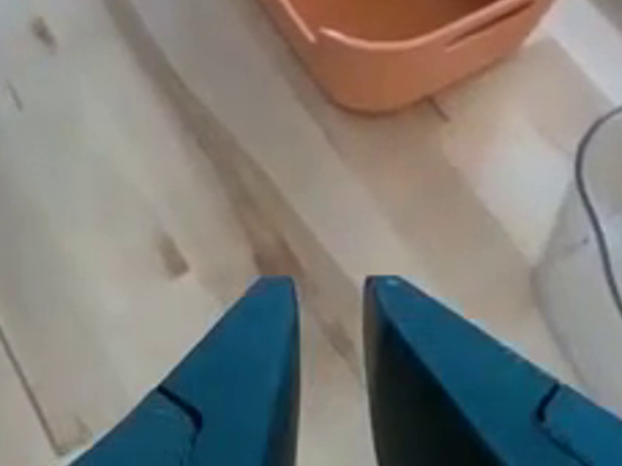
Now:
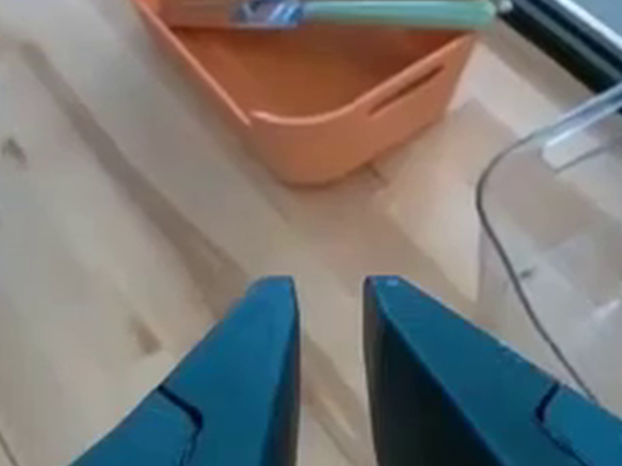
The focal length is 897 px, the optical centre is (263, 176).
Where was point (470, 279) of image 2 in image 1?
[536, 234]
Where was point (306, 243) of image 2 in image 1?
[356, 174]
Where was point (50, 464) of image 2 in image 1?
[61, 384]
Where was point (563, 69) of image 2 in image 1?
out of view
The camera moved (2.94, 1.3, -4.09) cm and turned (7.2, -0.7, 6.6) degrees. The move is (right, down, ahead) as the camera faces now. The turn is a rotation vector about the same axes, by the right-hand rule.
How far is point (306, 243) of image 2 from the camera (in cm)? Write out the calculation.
Match in image 1: (356, 174)
Lens distortion: small
Without the rotation = (356, 174) rotated by (-7.2, 0.7, -6.6) degrees = (373, 276)
Disparity in x = 373 − 306 = 67 px
Pixels from centre = 373 − 263 = 110 px
Depth = (focal length × move right − pixels from centre × move ahead) / disparity = (897 × 2.94 − 110 × (-4.09)) / 67 = (2637.18 − (-449.9)) / 67 = 3087.08 / 67 = 46.1 cm
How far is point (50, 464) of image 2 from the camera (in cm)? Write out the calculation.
Match in image 1: (61, 384)
Lens distortion: small
Without the rotation = (61, 384) rotated by (-7.2, 0.7, -6.6) degrees = (97, 529)
Disparity in y = 529 − 464 = 65 px
Pixels from centre = 529 − 176 = 353 px
Depth = (focal length × move down − pixels from centre × move ahead) / disparity = (897 × 1.3 − 353 × (-4.09)) / 65 = (1166.1 − (-1443.77)) / 65 = 2609.87 / 65 = 40.2 cm
